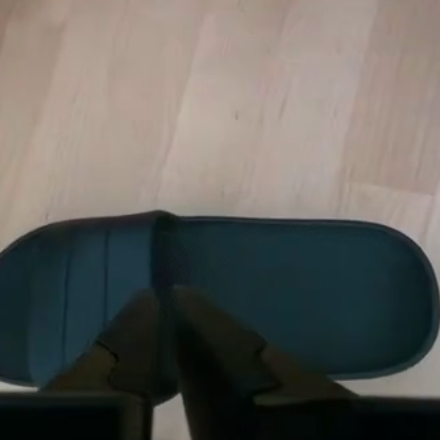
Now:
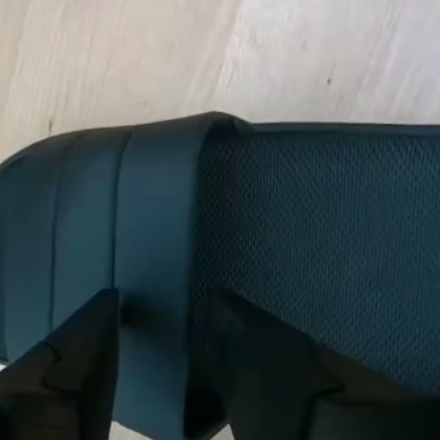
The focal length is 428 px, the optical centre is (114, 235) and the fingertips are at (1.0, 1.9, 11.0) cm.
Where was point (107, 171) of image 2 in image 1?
[100, 246]
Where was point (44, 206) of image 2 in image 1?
[60, 264]
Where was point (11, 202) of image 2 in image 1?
[34, 264]
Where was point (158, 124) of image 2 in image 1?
[125, 216]
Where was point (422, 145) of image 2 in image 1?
[277, 230]
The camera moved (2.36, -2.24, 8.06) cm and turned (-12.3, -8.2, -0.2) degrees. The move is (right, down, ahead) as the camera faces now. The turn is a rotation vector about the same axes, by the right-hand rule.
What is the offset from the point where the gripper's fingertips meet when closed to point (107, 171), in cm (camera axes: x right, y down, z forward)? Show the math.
Match in image 1: (100, 246)
Lens distortion: small
With the camera's turn undone = (100, 246) rotated by (12.3, 8.2, 0.2) degrees = (162, 153)
Shift in x = 162 − 107 = 55 px
Pixels from centre = 162 − 114 = 48 px
Depth = (focal length × move right − pixels from centre × move ahead) / shift = (428 × 2.36 − 48 × 8.06) / 55 = (1010.08 − 386.88) / 55 = 623.2 / 55 = 11.3 cm
Right of the camera = (x − centre x) × depth / focal length = (107 − 114) × 11.3 / 428 = -0.2 cm
Down from the camera = (y − centre y) × depth / focal length = (171 − 235) × 11.3 / 428 = -1.7 cm
Offset = (right, down, depth) − fingertips = (-0.2, -1.7, 11.3) − (1.0, 1.9, 11.0) = (-1.2, -3.6, 0.3) cm
Between the fingers? no
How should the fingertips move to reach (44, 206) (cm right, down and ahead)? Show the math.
Match in image 1: (60, 264)
Lens distortion: small
With the camera's turn undone = (60, 264) rotated by (12.3, 8.2, 0.2) degrees = (122, 172)
Shift in x = 122 − 44 = 78 px
Pixels from centre = 122 − 114 = 8 px
Depth = (focal length × move right − pixels from centre × move ahead) / shift = (428 × 2.36 − 8 × 8.06) / 78 = (1010.08 − 64.48) / 78 = 945.6 / 78 = 12.1 cm
Right of the camera = (x − centre x) × depth / focal length = (44 − 114) × 12.1 / 428 = -2.0 cm
Down from the camera = (y − centre y) × depth / focal length = (206 − 235) × 12.1 / 428 = -0.8 cm
Offset = (right, down, depth) − fingertips = (-2.0, -0.8, 12.1) − (1.0, 1.9, 11.0) = (-3.0, -2.7, 1.1) cm
Between the fingers? no
